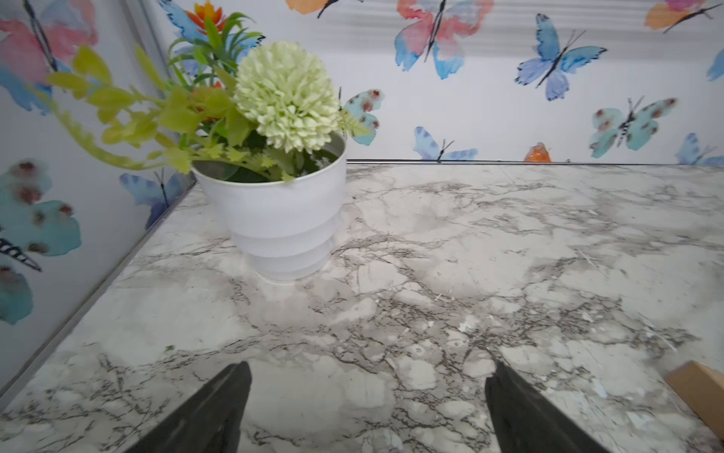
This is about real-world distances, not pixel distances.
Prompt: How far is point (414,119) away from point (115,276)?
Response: approx. 447mm

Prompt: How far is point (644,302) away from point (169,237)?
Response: approx. 502mm

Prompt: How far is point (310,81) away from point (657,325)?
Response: approx. 341mm

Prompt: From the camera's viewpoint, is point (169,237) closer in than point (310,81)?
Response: nope

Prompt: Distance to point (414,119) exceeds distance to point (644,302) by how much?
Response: approx. 202mm

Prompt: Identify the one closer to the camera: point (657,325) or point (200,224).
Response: point (657,325)

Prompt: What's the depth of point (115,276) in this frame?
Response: approx. 251mm

